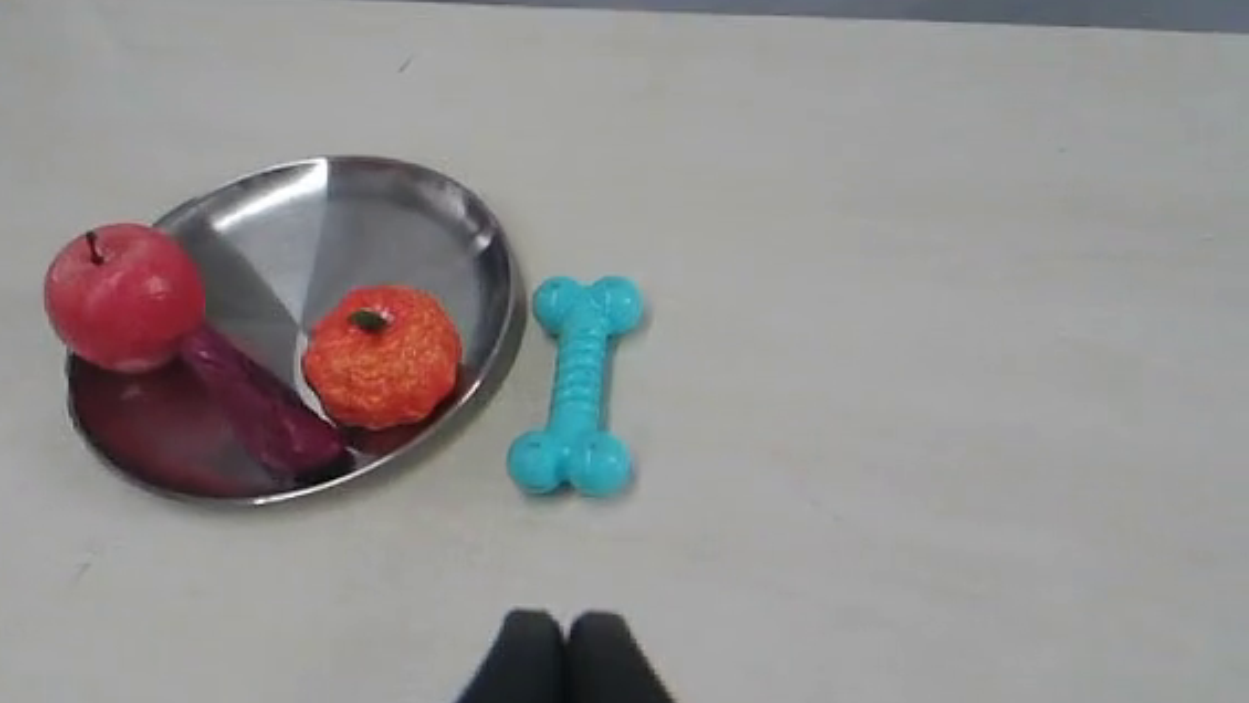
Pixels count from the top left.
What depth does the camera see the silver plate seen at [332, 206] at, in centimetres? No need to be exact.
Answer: 69 centimetres
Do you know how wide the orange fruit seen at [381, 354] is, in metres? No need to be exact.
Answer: 0.08 metres
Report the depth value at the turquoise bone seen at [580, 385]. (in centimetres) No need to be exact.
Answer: 55 centimetres
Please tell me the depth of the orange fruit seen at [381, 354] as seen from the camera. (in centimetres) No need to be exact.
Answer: 54 centimetres
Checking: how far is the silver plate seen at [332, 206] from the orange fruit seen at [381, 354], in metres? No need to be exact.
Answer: 0.18 metres
